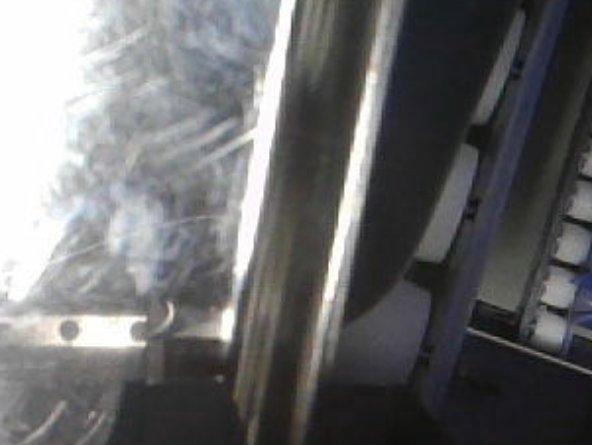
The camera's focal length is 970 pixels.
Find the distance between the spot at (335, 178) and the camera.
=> approximately 0.170 metres
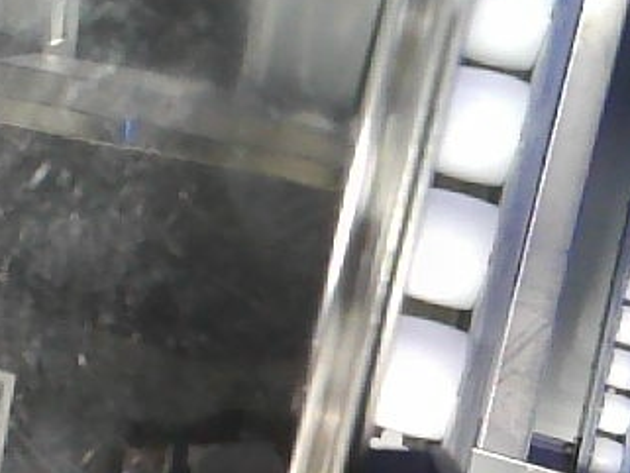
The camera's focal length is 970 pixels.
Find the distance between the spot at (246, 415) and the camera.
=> approximately 0.157 metres
